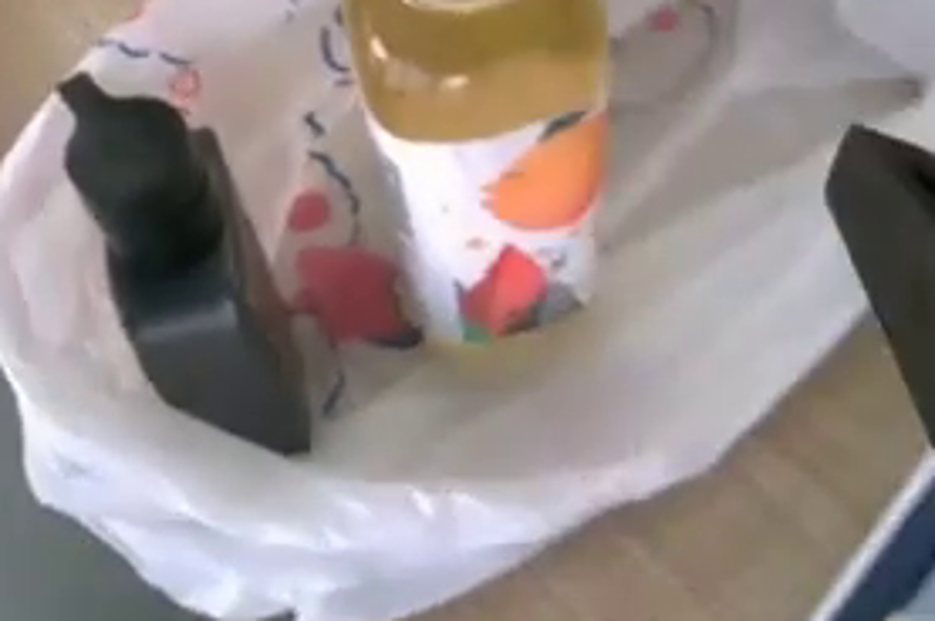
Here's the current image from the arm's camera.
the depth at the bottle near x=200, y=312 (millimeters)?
282 mm from the camera.
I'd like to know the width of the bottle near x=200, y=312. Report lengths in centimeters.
Maybe 4.0 cm.
